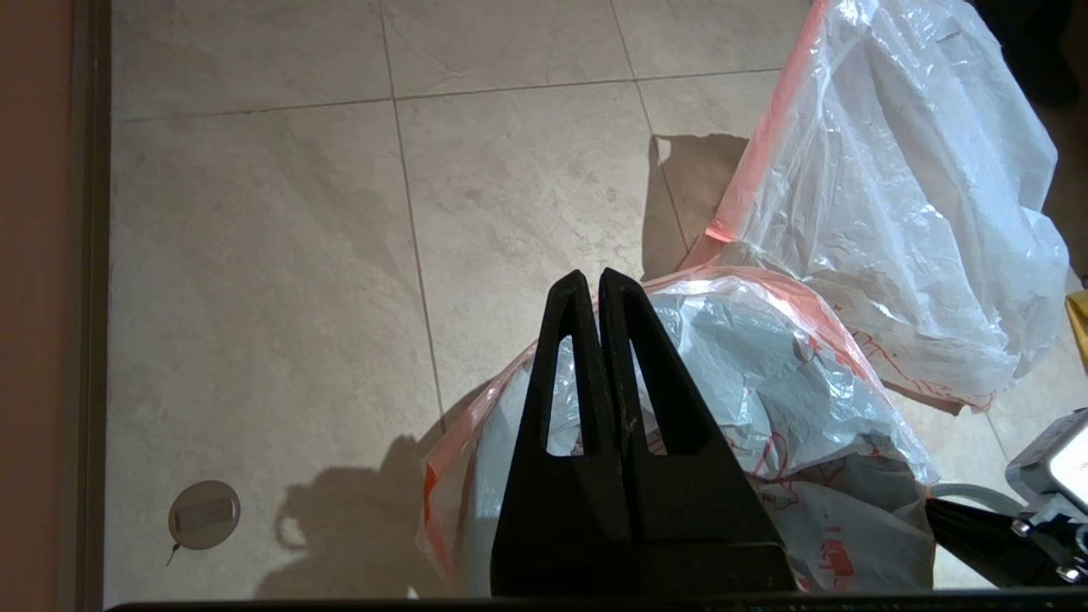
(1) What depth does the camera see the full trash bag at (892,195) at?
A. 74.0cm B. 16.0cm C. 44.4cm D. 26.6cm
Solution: C
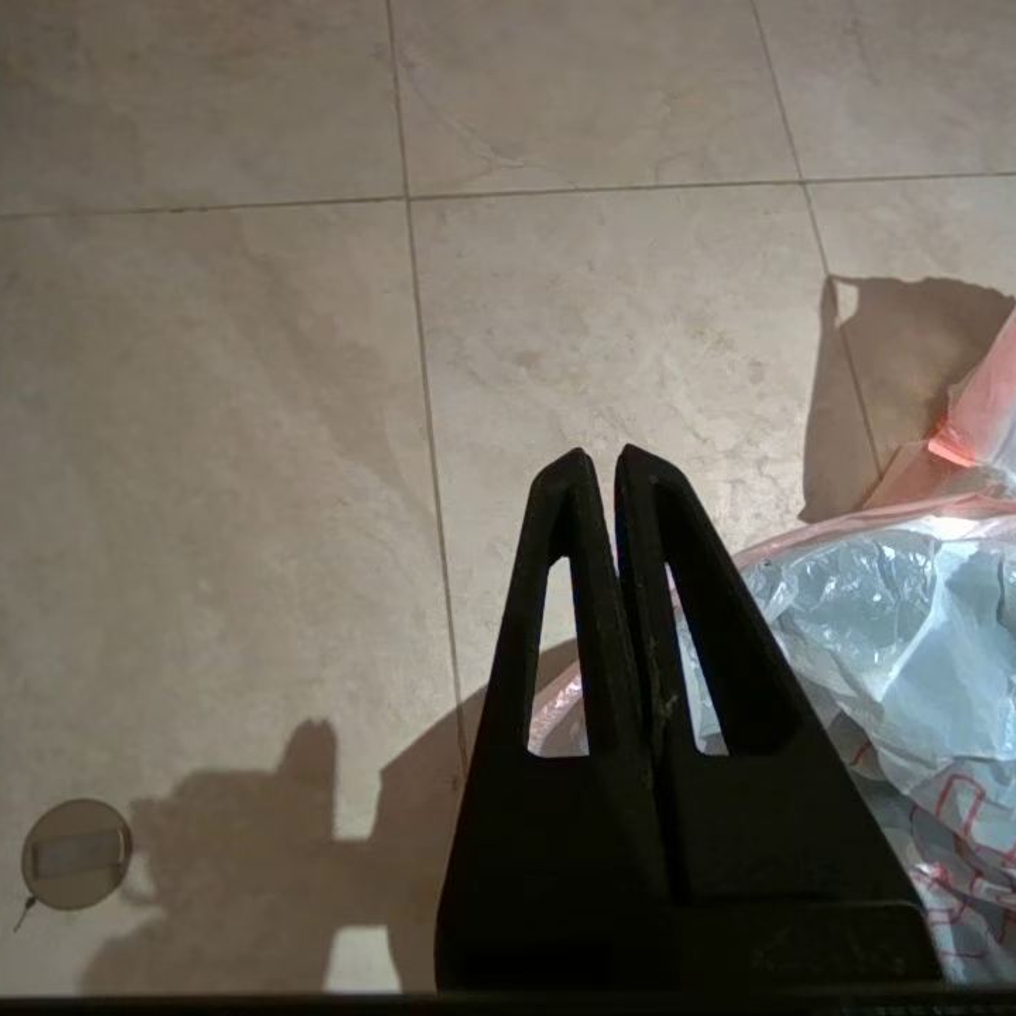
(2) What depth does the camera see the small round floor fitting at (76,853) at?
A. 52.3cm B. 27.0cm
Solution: A
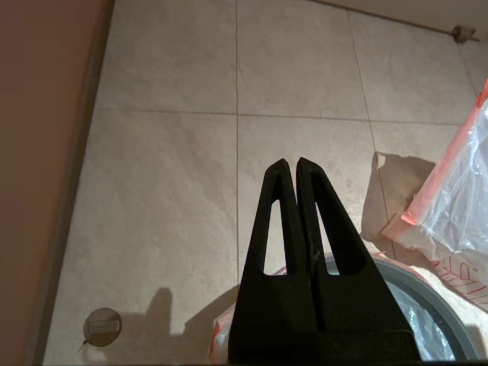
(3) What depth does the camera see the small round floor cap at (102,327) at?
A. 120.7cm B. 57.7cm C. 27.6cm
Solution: B
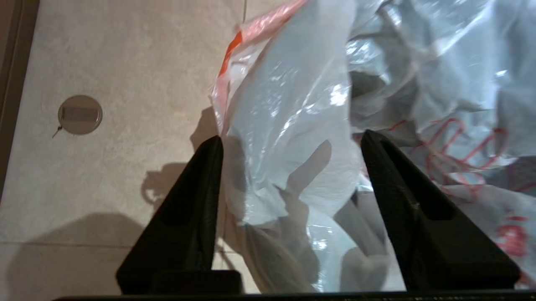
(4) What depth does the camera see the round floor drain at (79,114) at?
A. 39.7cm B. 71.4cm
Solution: A
